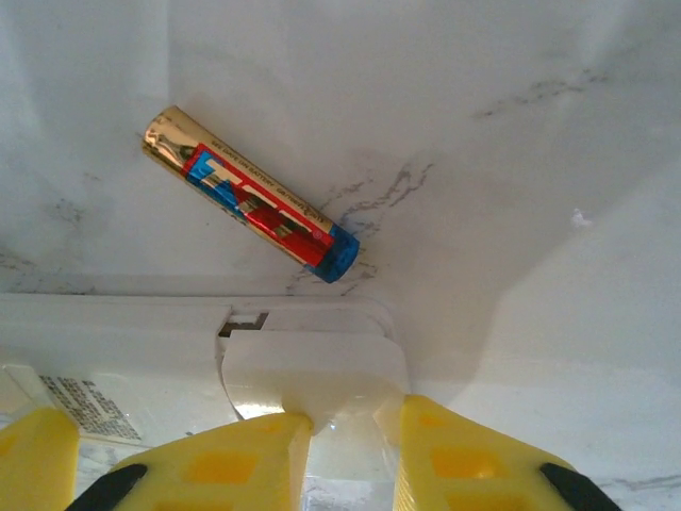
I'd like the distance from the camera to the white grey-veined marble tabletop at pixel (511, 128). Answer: ~0.065 meters
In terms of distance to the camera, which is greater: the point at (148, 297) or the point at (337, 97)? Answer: The point at (148, 297)
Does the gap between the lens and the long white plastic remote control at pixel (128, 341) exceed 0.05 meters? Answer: Yes
